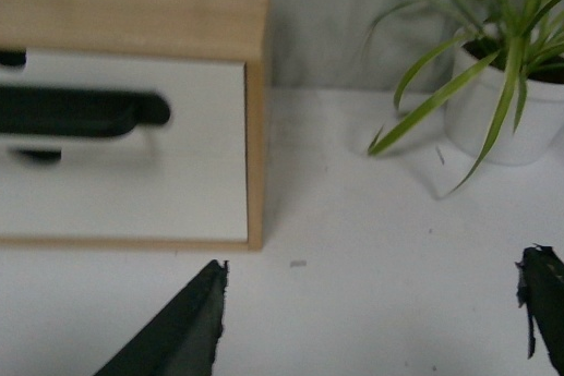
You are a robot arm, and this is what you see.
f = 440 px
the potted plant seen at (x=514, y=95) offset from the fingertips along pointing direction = 14.5 inches
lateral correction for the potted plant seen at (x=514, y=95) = right
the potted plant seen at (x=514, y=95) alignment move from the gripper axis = 8.0 inches right, 3.9 inches down
